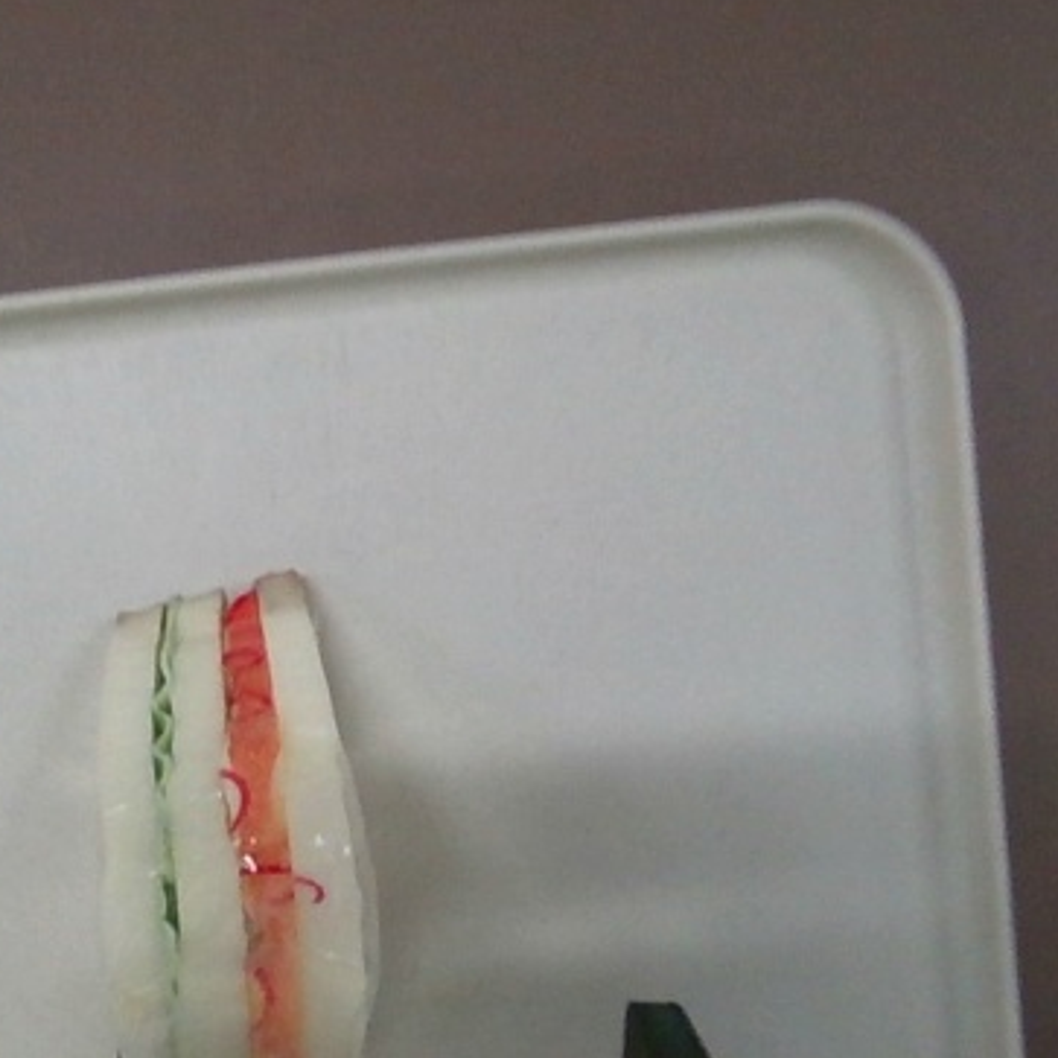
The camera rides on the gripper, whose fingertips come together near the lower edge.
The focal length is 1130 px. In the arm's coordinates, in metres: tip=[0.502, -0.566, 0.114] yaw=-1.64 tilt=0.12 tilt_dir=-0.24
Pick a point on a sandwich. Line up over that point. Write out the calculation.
Sandwich: at (237, 937)
Spot straight below the gripper: (311, 930)
Offset right in the picture ≈ -0.014 m
Offset up in the picture ≈ -0.001 m
Picture right, in the arm's axes = (cos(yaw), sin(yaw)) = (cos(-1.64), sin(-1.64)) = (-0.069, -0.998)
Picture up, in the arm's axes = (-sin(yaw), cos(yaw)) = (0.998, -0.069)
Move = offset right · picture right + offset up · picture up = -0.014 · (-0.069, -0.998) + (-0.001) · (0.998, -0.069) = (0.000, 0.014) m
Goal = tip + move = (0.502, -0.566) + (0.000, 0.014) = (0.502, -0.552) m
Length of the move = √(0.000² + 0.014²) = 0.014 m
Lined up before the move (within 0.02 m)? 0.014 < 0.02, so yes
